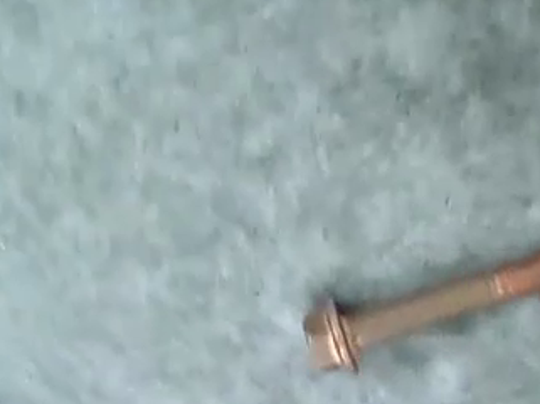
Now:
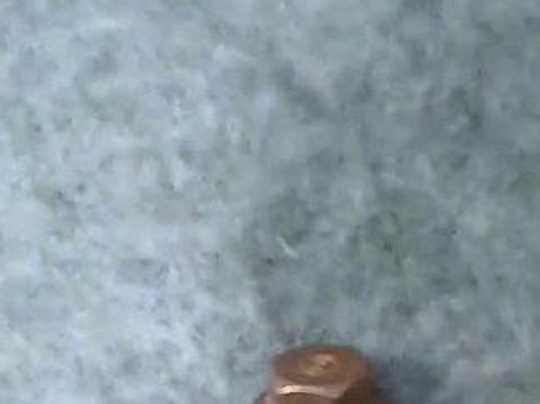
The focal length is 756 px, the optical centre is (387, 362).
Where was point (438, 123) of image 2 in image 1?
out of view
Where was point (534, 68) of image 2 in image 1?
out of view
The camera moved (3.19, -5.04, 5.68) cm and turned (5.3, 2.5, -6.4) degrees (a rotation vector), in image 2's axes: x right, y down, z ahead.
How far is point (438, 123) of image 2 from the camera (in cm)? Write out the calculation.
Same point in image 1: out of view, so can't triangulate
Depth by eye ≈ 10.5 cm
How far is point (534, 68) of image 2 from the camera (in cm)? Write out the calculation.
Same point in image 1: out of view, so can't triangulate
Depth by eye ≈ 10.3 cm
